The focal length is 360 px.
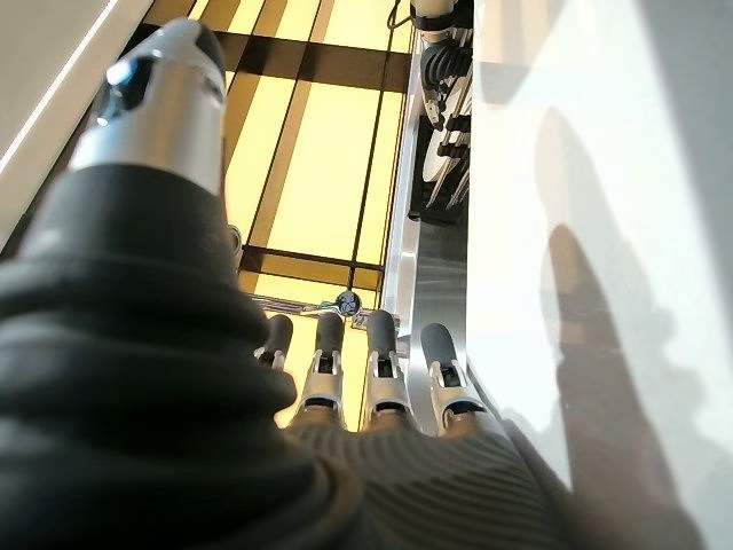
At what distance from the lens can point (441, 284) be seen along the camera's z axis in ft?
1.834

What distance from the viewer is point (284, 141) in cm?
87.1

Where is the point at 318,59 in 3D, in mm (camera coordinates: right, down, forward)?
(-63, -513, 943)

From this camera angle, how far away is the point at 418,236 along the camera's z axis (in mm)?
596

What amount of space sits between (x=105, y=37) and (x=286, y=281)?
75.5 cm

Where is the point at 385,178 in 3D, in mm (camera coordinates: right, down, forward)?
(98, -176, 816)

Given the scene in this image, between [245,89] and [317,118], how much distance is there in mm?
235

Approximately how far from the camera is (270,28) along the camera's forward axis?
3.132 feet

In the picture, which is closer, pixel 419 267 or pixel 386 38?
pixel 419 267

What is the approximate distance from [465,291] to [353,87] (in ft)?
2.181

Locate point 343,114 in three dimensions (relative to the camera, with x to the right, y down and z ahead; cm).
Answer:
(0.1, -35.9, 91.2)

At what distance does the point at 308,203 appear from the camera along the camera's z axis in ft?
2.617

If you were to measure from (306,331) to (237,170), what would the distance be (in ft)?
1.359

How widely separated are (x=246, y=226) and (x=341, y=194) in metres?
0.223

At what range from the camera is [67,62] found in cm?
78.7

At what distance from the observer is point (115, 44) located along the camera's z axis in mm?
901

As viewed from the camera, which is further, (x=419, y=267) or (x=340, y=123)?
(x=340, y=123)

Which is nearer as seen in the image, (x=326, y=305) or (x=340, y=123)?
(x=326, y=305)

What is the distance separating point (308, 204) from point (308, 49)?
442 millimetres

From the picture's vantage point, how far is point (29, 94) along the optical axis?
72.0cm

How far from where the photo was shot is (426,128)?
2.207ft
